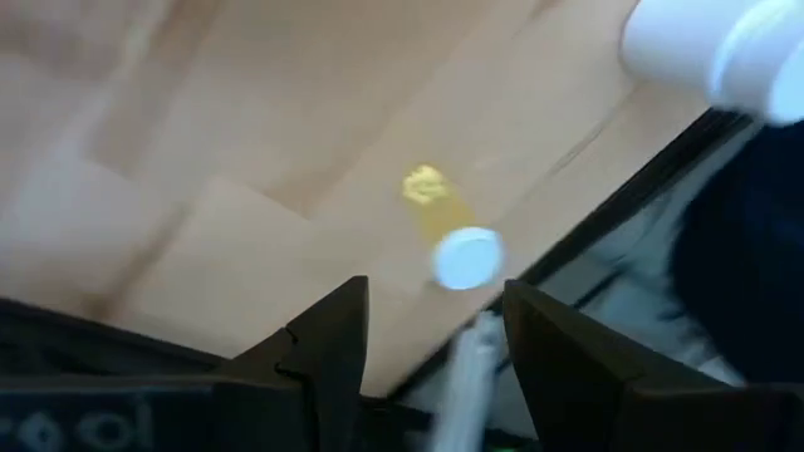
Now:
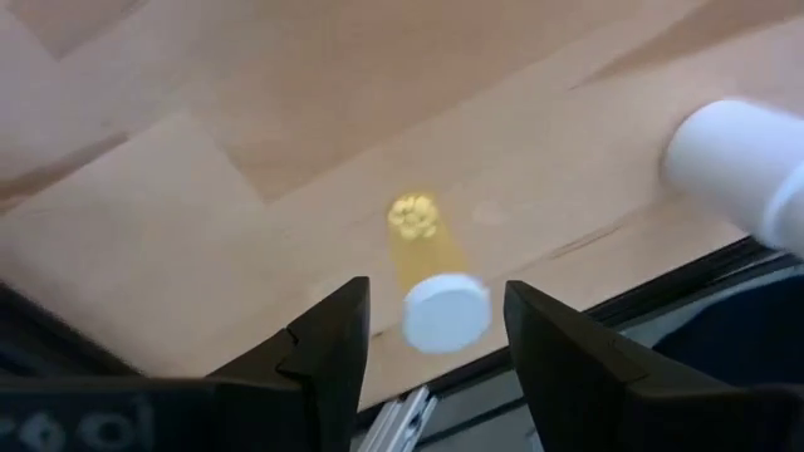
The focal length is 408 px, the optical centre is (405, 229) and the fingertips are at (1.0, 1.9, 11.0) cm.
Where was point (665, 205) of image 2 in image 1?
[636, 93]
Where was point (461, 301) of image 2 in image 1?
[476, 247]
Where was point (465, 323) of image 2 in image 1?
[484, 261]
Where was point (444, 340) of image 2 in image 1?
[472, 279]
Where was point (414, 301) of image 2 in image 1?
[438, 257]
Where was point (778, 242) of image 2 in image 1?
[728, 101]
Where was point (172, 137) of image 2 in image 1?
[221, 198]
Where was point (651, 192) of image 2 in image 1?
[622, 87]
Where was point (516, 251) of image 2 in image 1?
[518, 180]
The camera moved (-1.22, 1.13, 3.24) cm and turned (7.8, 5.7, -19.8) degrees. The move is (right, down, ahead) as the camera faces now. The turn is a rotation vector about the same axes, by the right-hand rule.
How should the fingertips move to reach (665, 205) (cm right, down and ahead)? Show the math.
Same point in image 1: (636, 93)
Lens distortion: small
Without the rotation = (636, 93) rotated by (-7.8, -5.7, 19.8) degrees = (602, 229)
Disparity in x = 602 - 665 = -63 px
Pixels from centre = 602 - 405 = 197 px
Depth = (focal length * move right - pixels from centre * move ahead) / disparity = (408 * (-1.22) - 197 * 3.24) / (-63) = (-497.76 - 638.28) / (-63) = -1136.04 / (-63) = 18.0 cm
Right of the camera: about 11.6 cm
Down from the camera: about -1.1 cm
Offset = (right, down, depth) - fingertips = (11.6, -1.1, 18.0) - (1.0, 1.9, 11.0) = (10.6, -3.0, 7.0) cm
Is that point where the fingertips would close? no
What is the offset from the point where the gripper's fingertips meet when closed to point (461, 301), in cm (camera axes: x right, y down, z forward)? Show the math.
Same point in image 1: (476, 247)
Lens distortion: small
Without the rotation = (476, 247) rotated by (-7.8, -5.7, 19.8) degrees = (417, 318)
Disparity in x = 417 - 461 = -44 px
Pixels from centre = 417 - 405 = 12 px
Depth = (focal length * move right - pixels from centre * move ahead) / disparity = (408 * (-1.22) - 12 * 3.24) / (-44) = (-497.76 - 38.88) / (-44) = -536.64 / (-44) = 12.2 cm
Right of the camera = (x - centre x) * depth / focal length = (461 - 405) * 12.2 / 408 = 1.7 cm
Down from the camera = (y - centre y) * depth / focal length = (301 - 229) * 12.2 / 408 = 2.2 cm
Offset = (right, down, depth) - fingertips = (1.7, 2.2, 12.2) - (1.0, 1.9, 11.0) = (0.7, 0.3, 1.2) cm
Is that point where the fingertips would close? maybe
